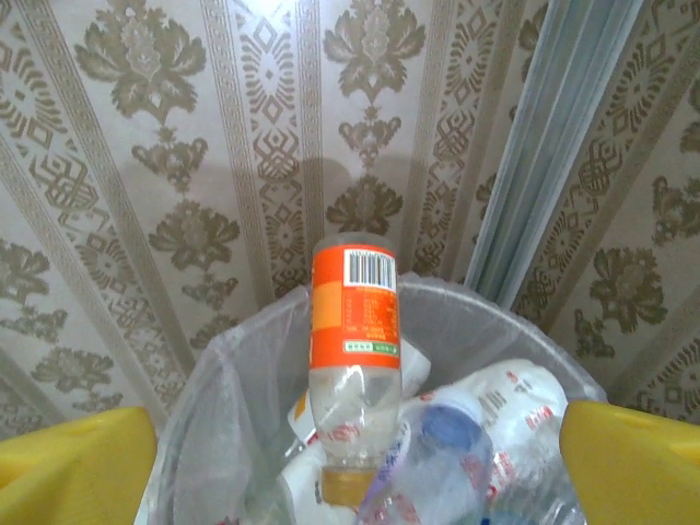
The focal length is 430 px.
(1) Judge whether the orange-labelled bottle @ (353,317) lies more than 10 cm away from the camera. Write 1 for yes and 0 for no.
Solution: 1
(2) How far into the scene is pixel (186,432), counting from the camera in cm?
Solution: 23.7 cm
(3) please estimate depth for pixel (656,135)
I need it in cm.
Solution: 27.0 cm
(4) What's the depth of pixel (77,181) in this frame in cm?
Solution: 28.1 cm
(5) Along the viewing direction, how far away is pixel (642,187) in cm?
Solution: 28.6 cm
